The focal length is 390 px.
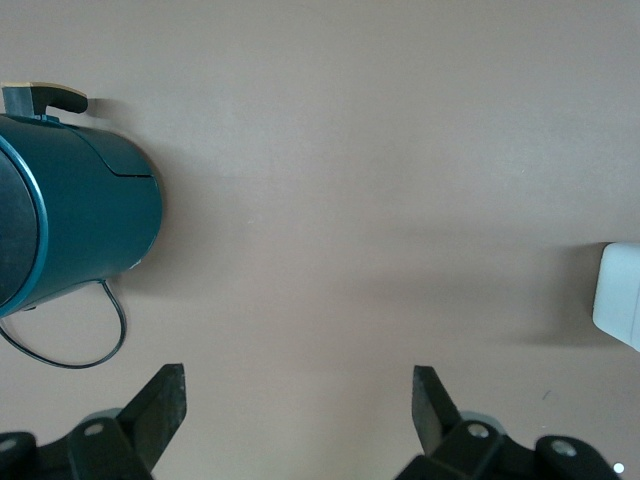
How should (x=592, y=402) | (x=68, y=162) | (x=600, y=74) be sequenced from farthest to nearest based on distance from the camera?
(x=592, y=402)
(x=600, y=74)
(x=68, y=162)

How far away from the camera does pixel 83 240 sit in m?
0.421

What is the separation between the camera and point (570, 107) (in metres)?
0.577

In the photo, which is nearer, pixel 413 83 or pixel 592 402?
pixel 413 83

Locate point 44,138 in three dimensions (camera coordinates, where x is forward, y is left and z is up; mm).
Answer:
(404, 293, 111)

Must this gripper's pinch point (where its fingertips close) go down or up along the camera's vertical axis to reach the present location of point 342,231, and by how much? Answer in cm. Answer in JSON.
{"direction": "up", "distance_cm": 8.2}

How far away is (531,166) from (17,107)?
0.707m

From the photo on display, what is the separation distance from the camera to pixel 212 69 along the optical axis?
1.902ft

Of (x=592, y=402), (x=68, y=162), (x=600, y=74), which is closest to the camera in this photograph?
(x=68, y=162)

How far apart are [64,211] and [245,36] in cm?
36.2

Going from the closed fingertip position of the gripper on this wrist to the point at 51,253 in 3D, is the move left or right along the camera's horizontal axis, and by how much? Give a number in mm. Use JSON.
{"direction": "left", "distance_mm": 256}

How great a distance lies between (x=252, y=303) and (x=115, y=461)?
0.555 metres

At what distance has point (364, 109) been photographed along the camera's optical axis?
1.916 ft

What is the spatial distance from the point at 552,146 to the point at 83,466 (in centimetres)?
67.3

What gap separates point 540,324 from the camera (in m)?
0.629

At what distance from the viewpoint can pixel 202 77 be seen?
582mm

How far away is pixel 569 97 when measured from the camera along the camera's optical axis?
0.575 m

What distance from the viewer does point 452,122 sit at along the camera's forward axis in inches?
22.99

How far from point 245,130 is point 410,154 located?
0.255 m

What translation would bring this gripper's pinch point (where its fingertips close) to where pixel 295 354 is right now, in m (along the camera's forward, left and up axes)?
(0.483, 0.036, -0.122)

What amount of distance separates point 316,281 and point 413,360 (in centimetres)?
21.0

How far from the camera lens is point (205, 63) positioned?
1.899ft

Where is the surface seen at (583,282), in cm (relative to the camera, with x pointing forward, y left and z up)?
(61.7, -41.8, -6.1)

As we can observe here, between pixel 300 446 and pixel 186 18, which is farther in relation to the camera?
pixel 300 446

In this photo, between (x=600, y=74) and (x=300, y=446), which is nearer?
(x=600, y=74)

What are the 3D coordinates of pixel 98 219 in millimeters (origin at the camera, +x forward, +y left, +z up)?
(444, 259, 29)

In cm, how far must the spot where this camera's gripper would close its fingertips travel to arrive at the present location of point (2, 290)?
35.9
